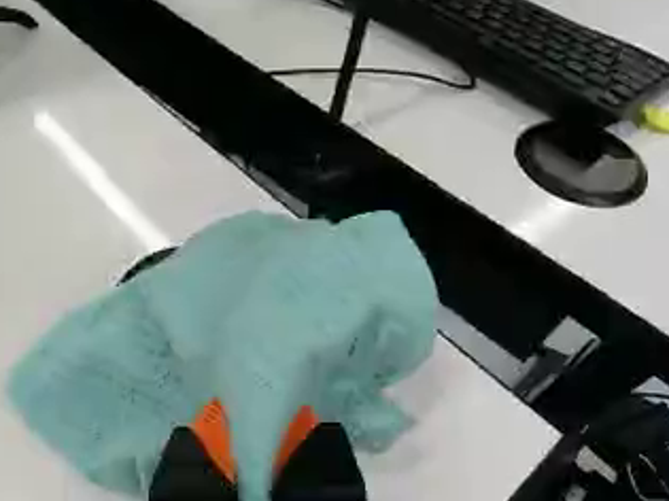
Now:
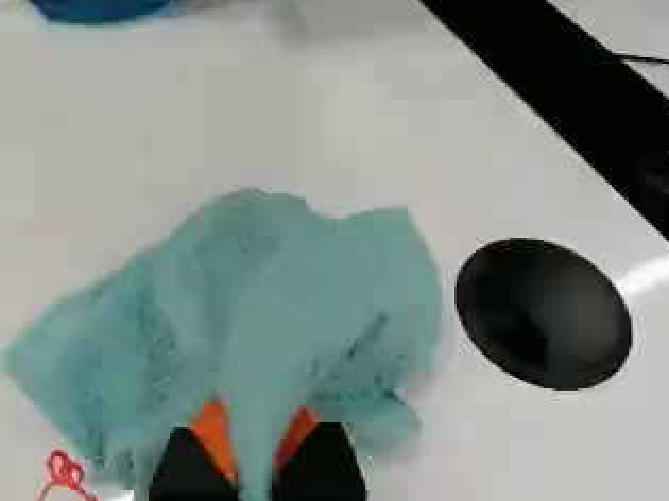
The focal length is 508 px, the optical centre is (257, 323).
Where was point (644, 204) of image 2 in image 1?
[304, 194]
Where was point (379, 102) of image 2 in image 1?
[53, 151]
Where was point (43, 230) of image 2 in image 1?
out of view
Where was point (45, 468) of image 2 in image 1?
out of view
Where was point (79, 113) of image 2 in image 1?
out of view
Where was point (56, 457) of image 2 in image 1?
out of view
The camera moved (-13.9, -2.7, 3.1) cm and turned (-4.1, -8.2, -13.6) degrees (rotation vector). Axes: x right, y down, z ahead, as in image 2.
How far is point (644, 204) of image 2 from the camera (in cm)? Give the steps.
In image 1: (304, 194)
Lens distortion: small
Without the rotation = (304, 194) rotated by (4.1, 8.2, 13.6) degrees = (415, 175)
Parallax in x = 415 − 644 = -229 px
Pixels from centre = 415 − 257 = 158 px
Depth = (focal length × move right − pixels from centre × move ahead) ÷ parallax = (508 × (-13.9) − 158 × 3.1) ÷ (-229) = (-7061.2 − 489.8) ÷ (-229) = -7551 ÷ (-229) = 33.0 cm
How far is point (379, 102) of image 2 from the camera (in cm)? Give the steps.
In image 1: (53, 151)
Lens distortion: small
Without the rotation = (53, 151) rotated by (4.1, 8.2, 13.6) degrees = (177, 83)
Parallax in x = 177 − 379 = -202 px
Pixels from centre = 177 − 257 = -80 px
Depth = (focal length × move right − pixels from centre × move ahead) ÷ parallax = (508 × (-13.9) − (-80) × 3.1) ÷ (-202) = (-7061.2 − (-248)) ÷ (-202) = -6813.2 ÷ (-202) = 33.7 cm
